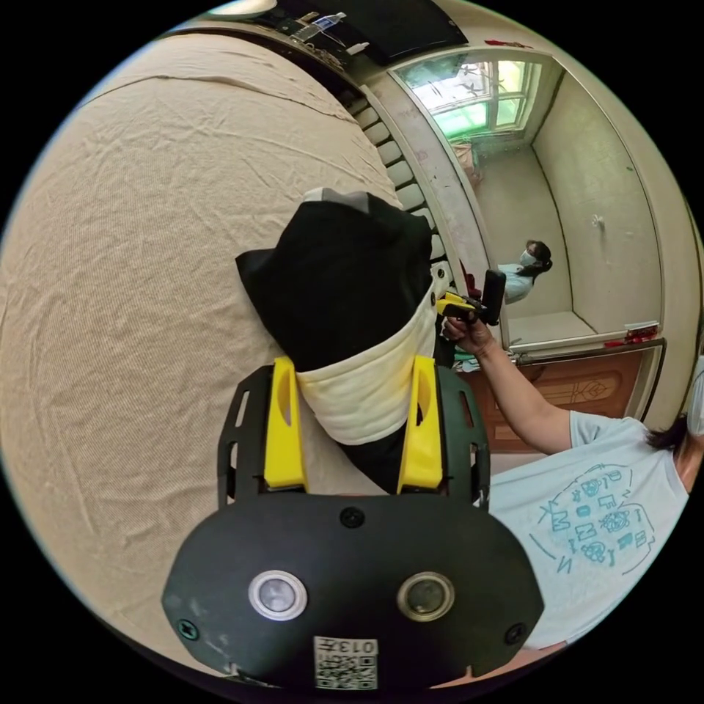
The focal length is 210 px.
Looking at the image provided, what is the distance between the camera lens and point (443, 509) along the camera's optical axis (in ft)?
0.15

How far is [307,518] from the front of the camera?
45 millimetres

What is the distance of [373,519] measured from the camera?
1.77 inches

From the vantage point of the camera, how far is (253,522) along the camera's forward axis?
0.04 metres

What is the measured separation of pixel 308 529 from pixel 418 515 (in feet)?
0.10

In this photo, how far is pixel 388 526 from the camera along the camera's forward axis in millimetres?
43

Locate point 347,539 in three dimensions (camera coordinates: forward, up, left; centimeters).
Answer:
(4.0, -4.7, 0.2)

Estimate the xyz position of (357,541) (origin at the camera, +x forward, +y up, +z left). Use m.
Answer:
(0.040, -0.047, -0.001)

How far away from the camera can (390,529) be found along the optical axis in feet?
0.14

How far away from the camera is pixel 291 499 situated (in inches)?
1.92

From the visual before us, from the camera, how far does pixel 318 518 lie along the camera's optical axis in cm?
4.5

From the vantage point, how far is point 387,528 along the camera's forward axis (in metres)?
0.04

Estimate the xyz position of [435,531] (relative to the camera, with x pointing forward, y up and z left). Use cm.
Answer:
(4.1, -4.7, -2.2)

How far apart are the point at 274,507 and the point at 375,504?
0.094 ft

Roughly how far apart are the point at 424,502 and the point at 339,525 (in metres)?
0.03
